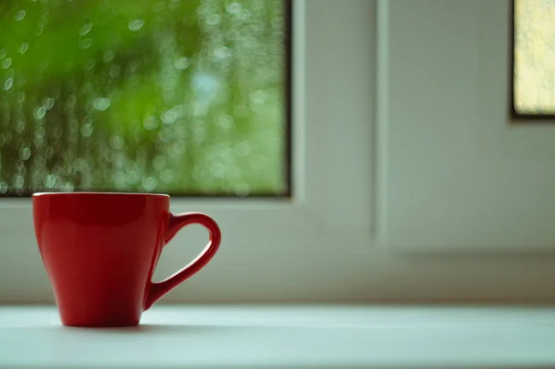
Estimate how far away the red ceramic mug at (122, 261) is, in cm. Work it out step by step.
Opposite edges: (36, 242), (220, 242)
Physical size ~ 9.8 cm
Size in the image = 220 - 36 = 184 px
Focal length ~ 1540 px
Depth = focal length * physical size / size in the image = 1540 * 9.8 / 184 = 82.0 cm
